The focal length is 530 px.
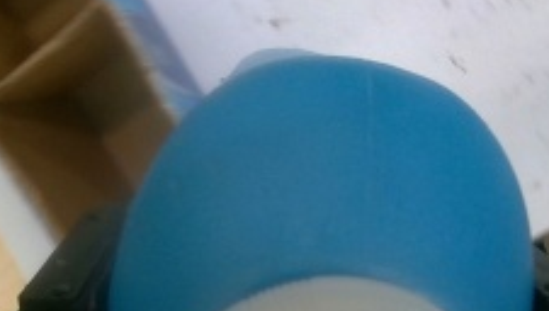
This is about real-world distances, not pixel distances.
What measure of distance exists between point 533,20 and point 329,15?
0.157 meters

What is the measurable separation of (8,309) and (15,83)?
0.296 m

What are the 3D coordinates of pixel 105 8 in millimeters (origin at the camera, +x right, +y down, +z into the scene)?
(-90, -77, 279)

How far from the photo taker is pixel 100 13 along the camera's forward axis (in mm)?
284

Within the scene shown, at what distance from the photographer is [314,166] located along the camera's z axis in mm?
72

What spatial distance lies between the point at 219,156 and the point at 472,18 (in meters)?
0.408

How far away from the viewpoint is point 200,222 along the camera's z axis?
0.072 m

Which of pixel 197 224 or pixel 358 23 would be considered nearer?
pixel 197 224

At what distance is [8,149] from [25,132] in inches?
1.23

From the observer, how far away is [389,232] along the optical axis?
0.070 metres

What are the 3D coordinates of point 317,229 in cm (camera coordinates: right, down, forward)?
(0.5, 1.0, 6.9)

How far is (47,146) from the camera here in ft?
1.108

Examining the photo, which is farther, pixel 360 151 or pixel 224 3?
pixel 224 3

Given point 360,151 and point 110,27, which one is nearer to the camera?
point 360,151

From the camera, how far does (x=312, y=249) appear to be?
0.068 meters

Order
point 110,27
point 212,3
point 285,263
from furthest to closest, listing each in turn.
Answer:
point 212,3, point 110,27, point 285,263

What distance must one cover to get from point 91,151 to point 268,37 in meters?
0.168

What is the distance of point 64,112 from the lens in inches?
15.52

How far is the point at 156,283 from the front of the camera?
0.236 feet

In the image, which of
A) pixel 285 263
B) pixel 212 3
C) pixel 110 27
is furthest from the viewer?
pixel 212 3

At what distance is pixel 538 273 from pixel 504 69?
39.0 centimetres

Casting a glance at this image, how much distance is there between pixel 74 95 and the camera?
0.425 m

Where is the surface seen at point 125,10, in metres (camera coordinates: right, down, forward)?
(-0.083, -0.079, 0.292)
